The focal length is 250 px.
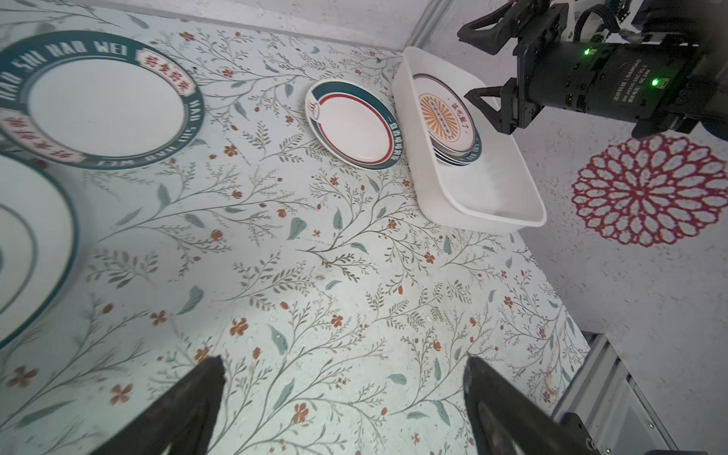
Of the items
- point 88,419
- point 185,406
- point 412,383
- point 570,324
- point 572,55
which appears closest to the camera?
point 185,406

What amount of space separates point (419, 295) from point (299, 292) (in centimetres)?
17.3

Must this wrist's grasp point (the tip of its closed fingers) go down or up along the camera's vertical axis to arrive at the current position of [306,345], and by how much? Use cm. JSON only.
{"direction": "down", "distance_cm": 7.0}

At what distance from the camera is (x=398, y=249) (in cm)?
37.4

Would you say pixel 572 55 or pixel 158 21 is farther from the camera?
pixel 158 21

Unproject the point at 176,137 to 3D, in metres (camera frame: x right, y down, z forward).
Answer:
(-0.197, -0.095, 0.296)

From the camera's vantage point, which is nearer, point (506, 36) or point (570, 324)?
point (506, 36)

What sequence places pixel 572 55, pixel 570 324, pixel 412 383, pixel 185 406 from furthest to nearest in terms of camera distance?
1. pixel 570 324
2. pixel 412 383
3. pixel 572 55
4. pixel 185 406

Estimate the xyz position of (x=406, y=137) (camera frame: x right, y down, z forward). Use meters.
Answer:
(0.109, -0.151, 0.467)

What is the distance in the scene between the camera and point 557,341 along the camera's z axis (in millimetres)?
436

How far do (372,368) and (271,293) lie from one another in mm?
139

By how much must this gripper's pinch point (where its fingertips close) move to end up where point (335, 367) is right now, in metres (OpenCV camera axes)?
(-0.012, 0.093, 0.179)

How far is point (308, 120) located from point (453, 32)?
48.9 cm

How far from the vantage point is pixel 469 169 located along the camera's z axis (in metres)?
0.520

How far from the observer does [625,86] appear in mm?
214

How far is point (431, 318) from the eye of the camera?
350mm

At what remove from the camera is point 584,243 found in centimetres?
49.4

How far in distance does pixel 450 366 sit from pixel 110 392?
35.0 centimetres

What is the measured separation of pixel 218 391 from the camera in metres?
0.091

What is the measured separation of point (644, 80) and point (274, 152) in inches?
14.41

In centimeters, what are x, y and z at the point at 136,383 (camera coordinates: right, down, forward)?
(-16.7, 11.9, 20.3)

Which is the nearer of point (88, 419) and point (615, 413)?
point (88, 419)

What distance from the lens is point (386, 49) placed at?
624 millimetres

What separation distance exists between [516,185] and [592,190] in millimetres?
125

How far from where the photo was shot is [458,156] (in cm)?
49.9

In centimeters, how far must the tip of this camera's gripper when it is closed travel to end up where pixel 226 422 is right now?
19.3

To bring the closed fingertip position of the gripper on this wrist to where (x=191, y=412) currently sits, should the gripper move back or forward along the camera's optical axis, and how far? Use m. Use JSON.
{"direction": "back", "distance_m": 0.019}
